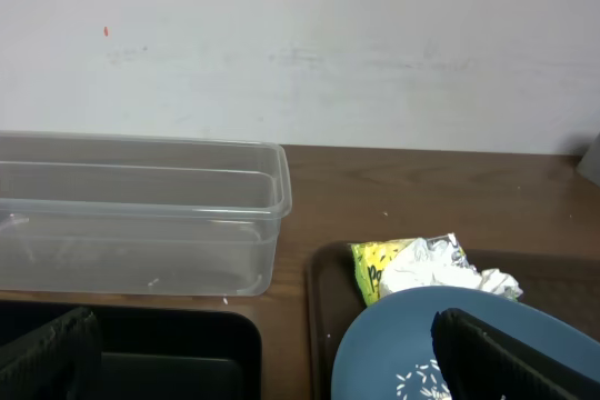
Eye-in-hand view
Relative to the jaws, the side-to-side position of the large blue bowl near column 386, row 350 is 8.7 cm to the right.
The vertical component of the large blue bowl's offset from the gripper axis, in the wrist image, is 13.7 cm down.
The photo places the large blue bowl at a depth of 25.7 cm.
